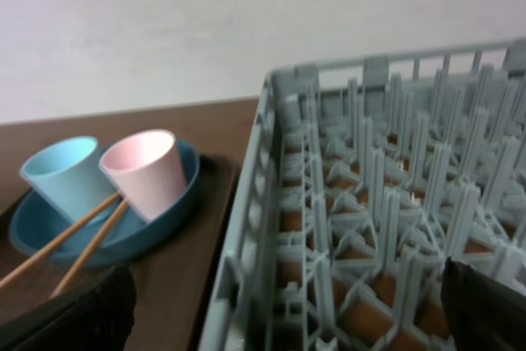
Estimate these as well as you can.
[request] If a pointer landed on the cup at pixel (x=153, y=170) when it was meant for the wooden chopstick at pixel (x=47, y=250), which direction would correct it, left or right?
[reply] Left.
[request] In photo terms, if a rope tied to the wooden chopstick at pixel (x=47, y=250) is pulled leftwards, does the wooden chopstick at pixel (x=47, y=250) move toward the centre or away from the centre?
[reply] Away from the centre.
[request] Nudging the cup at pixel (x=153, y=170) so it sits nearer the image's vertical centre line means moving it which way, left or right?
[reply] Right.
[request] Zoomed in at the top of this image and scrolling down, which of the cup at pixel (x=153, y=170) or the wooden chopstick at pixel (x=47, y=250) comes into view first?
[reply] The cup.
